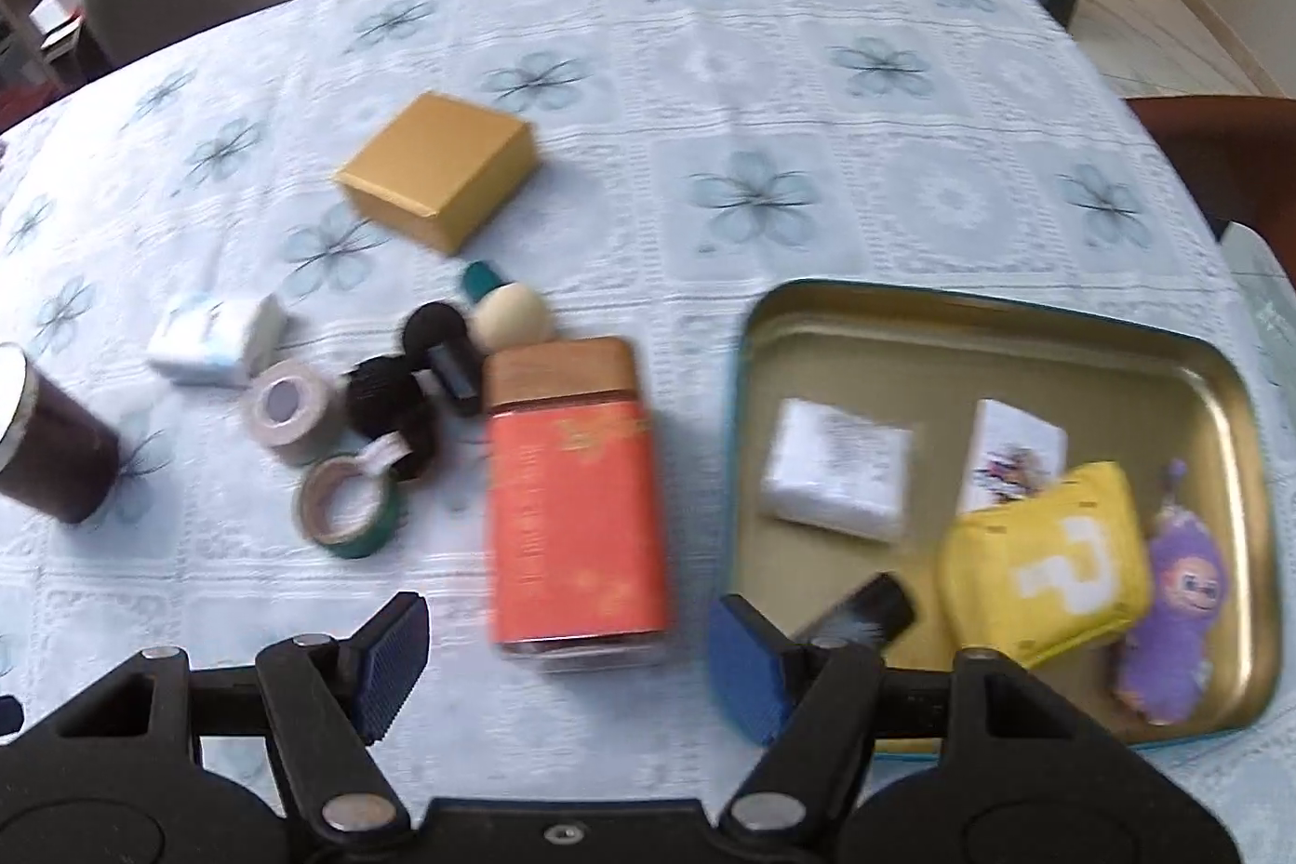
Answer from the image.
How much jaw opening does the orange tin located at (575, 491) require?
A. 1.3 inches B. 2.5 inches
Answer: B.
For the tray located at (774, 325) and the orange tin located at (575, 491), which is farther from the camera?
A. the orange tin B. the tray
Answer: B.
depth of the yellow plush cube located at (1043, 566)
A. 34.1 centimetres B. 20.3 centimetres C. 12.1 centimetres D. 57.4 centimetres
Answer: B.
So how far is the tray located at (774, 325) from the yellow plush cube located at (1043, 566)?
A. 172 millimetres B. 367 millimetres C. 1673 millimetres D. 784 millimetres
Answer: A.
